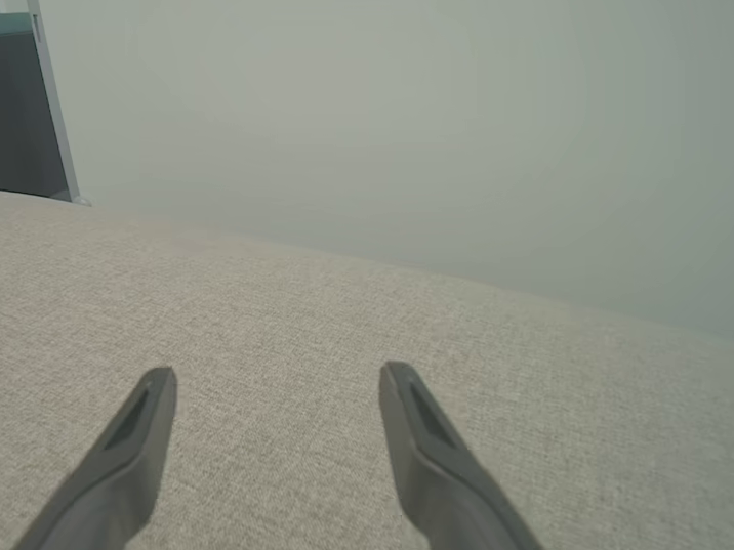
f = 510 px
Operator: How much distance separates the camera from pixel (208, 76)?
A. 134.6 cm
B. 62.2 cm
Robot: B
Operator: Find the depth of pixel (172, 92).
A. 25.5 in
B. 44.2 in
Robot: A
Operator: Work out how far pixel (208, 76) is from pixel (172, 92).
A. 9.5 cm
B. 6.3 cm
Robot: B
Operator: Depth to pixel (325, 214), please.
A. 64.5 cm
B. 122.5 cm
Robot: A
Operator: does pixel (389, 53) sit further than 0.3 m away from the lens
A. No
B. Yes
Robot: B
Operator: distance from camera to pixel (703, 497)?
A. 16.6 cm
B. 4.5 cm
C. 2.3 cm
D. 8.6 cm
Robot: A
